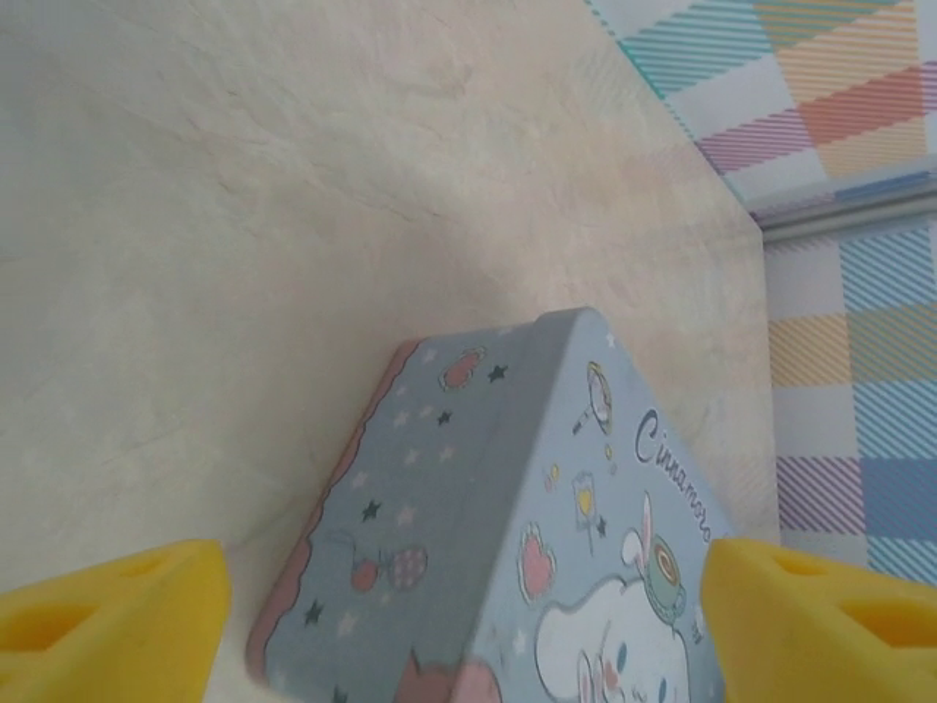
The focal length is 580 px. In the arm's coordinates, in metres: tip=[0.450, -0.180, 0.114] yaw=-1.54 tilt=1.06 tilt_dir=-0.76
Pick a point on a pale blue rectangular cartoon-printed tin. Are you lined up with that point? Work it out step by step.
Pale blue rectangular cartoon-printed tin: at (508, 533)
Spot straight below the gripper: (184, 536)
Error right in the picture ≈ 0.037 m
Error up in the picture ≈ 0.002 m
Picture right, in the arm's axes = (cos(yaw), sin(yaw)) = (cos(-1.54), sin(-1.54)) = (0.031, -1.000)
Picture up, in the arm's axes = (-sin(yaw), cos(yaw)) = (1.000, 0.031)
Move = error right · picture right + error up · picture up = 0.037 · (0.031, -1.000) + 0.002 · (1.000, 0.031) = (0.003, -0.037) m
Goal = tip + move = (0.450, -0.180) + (0.003, -0.037) = (0.453, -0.217) m
Distance to move = √(0.003² + (-0.037)²) = 0.037 m
Lined up (within 0.02 m)? 0.037 ≥ 0.02, so no
